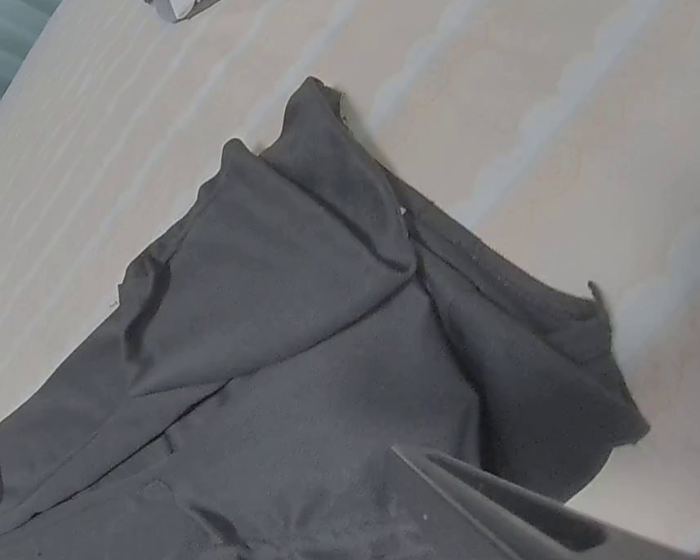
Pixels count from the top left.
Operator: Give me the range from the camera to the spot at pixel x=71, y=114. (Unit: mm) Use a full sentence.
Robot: The distance from the camera to the spot at pixel x=71, y=114 is 474 millimetres.
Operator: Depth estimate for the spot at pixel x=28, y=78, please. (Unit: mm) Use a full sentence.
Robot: The spot at pixel x=28, y=78 sits 763 millimetres from the camera.
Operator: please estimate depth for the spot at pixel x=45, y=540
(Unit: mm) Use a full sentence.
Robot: The spot at pixel x=45, y=540 sits 244 millimetres from the camera.
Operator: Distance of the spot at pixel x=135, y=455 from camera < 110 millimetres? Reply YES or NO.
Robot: NO
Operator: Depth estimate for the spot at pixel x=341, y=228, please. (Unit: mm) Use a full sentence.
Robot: The depth of the spot at pixel x=341, y=228 is 194 millimetres.
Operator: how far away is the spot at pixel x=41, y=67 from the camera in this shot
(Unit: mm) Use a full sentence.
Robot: The spot at pixel x=41, y=67 lies at roughly 719 millimetres from the camera.
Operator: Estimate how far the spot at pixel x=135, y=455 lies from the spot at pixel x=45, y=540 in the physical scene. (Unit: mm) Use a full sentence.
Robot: The vector from the spot at pixel x=45, y=540 to the spot at pixel x=135, y=455 has a length of 138 millimetres.
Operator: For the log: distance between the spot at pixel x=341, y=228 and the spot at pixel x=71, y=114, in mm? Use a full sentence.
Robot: The Euclidean distance from the spot at pixel x=341, y=228 to the spot at pixel x=71, y=114 measures 512 millimetres.
